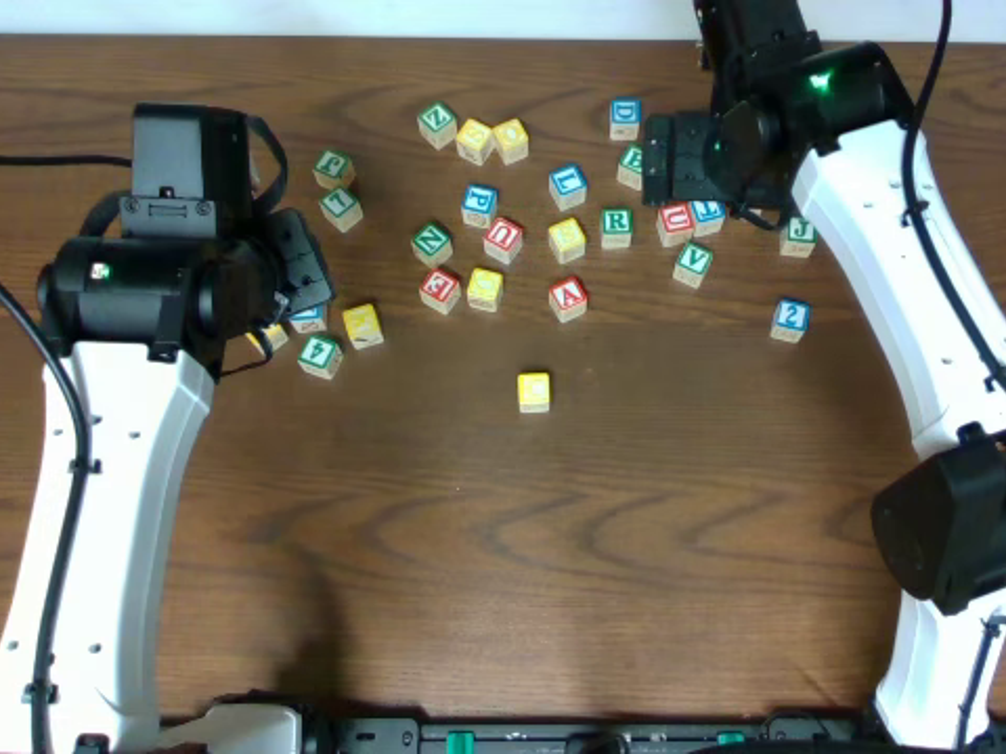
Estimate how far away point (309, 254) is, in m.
0.628
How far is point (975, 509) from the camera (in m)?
0.462
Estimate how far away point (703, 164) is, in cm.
70.8
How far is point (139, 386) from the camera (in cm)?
43.1
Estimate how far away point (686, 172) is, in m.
0.708
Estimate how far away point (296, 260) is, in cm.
62.9
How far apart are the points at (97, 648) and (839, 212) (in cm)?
41.9
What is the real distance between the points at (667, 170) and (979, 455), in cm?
35.1
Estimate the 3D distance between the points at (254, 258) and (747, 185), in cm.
33.4
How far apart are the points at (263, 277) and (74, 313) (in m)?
0.145
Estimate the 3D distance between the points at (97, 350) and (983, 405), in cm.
42.2
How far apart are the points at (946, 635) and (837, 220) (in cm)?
25.2
